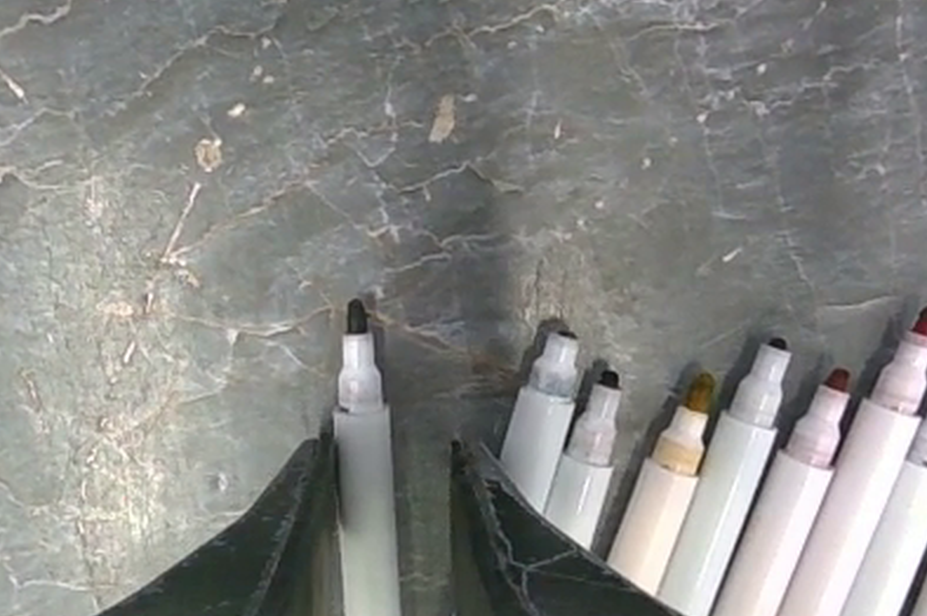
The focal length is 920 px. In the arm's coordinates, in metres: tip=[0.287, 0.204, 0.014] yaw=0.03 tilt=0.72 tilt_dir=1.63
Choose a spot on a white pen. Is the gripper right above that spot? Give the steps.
White pen: at (742, 445)
Going straight down, the gripper lands at: (393, 470)
Offset right in the image ≈ 0.055 m
Offset up in the image ≈ 0.005 m
Image right, in the arm's axes = (cos(yaw), sin(yaw)) = (cos(0.03), sin(0.03)) = (1.000, 0.030)
Image up, in the arm's axes = (-sin(yaw), cos(yaw)) = (-0.030, 1.000)
Move = offset right × image right + offset up × image up = 0.055 × (1.000, 0.030) + 0.005 × (-0.030, 1.000) = (0.055, 0.007) m
Target = tip + move = (0.287, 0.204) + (0.055, 0.007) = (0.342, 0.211) m
Length of the move = √(0.055² + 0.007²) = 0.055 m
Lined up (within 0.02 m)? 0.055 ≥ 0.02, so no
